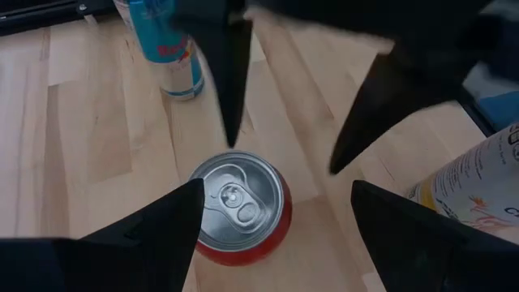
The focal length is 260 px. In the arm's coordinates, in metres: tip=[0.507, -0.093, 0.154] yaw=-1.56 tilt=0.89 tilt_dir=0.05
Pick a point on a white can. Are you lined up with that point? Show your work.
White can: pixel (478, 195)
Going straight down, the gripper lands at: (284, 216)
Offset right in the picture ≈ 0.128 m
Offset up in the picture ≈ 0.022 m
Picture right, in the arm's axes = (cos(yaw), sin(yaw)) = (cos(-1.56), sin(-1.56)) = (0.011, -1.000)
Picture up, in the arm's axes = (-sin(yaw), cos(yaw)) = (1.000, 0.011)
Move = offset right × picture right + offset up × picture up = 0.128 × (0.011, -1.000) + 0.022 × (1.000, 0.011) = (0.023, -0.128) m
Target = tip + move = (0.507, -0.093) + (0.023, -0.128) = (0.530, -0.221) m
Distance to move = √(0.023² + (-0.128)²) = 0.130 m
Lined up (within 0.02 m)? 0.130 ≥ 0.02, so no
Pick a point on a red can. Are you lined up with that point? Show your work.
Red can: pixel (240, 212)
Going straight down, the gripper lands at: (284, 216)
Offset right in the picture ≈ -0.023 m
Offset up in the picture ≈ 0.002 m
Picture right, in the arm's axes = (cos(yaw), sin(yaw)) = (cos(-1.56), sin(-1.56)) = (0.011, -1.000)
Picture up, in the arm's axes = (-sin(yaw), cos(yaw)) = (1.000, 0.011)
Move = offset right × picture right + offset up × picture up = -0.023 × (0.011, -1.000) + 0.002 × (1.000, 0.011) = (0.002, 0.023) m
Target = tip + move = (0.507, -0.093) + (0.002, 0.023) = (0.509, -0.070) m
Distance to move = √(0.002² + 0.023²) = 0.023 m
Lined up (within 0.02 m)? 0.023 ≥ 0.02, so no
